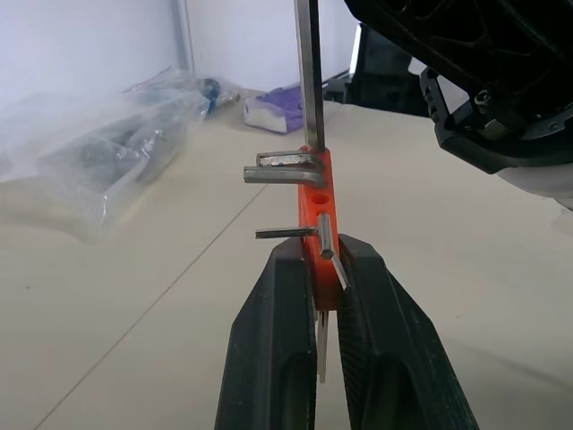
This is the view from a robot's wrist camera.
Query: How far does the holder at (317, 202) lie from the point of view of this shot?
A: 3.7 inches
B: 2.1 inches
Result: A
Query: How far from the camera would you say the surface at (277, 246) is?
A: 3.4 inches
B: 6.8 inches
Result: A
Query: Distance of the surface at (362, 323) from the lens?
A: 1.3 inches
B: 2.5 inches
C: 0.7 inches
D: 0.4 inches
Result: B
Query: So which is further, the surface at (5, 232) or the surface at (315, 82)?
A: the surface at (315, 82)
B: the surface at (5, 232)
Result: B
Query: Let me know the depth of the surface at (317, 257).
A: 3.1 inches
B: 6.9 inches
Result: A
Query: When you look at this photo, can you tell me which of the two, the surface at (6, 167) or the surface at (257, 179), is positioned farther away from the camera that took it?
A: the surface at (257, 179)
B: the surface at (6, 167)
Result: B
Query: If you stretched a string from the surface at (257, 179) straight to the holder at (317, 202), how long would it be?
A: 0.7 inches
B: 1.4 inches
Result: A
